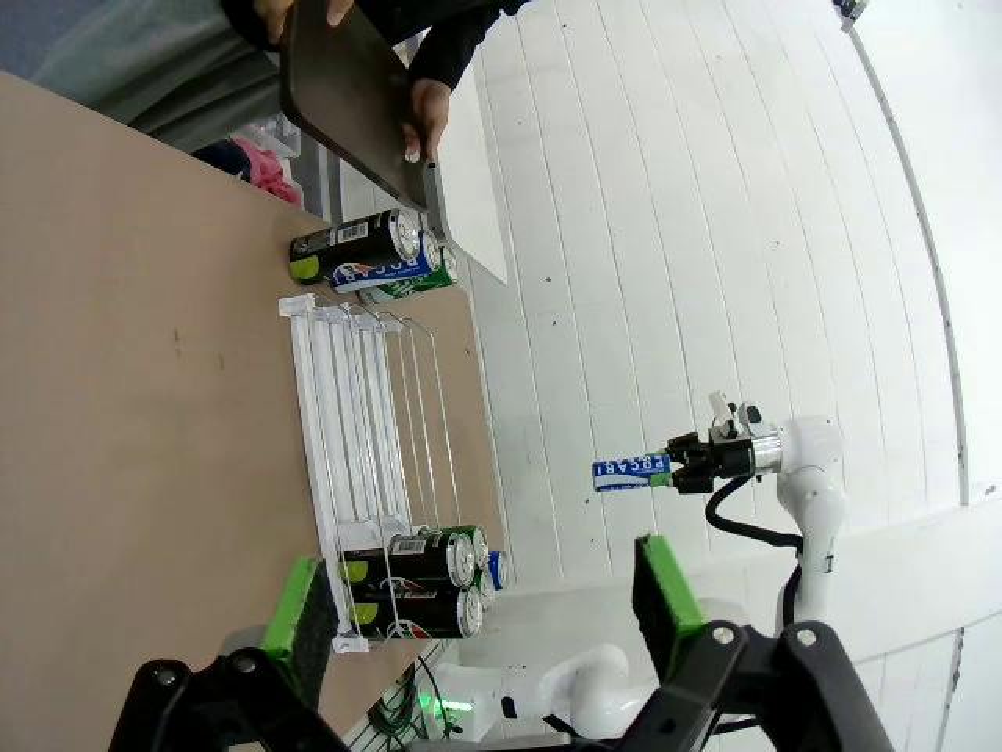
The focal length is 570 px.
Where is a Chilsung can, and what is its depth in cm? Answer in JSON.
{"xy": [429, 254], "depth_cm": 64.3}
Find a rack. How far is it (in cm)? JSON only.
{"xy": [360, 359], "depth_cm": 69.8}
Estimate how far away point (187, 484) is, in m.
0.394
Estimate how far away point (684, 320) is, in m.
2.038
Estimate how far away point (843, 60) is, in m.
1.892
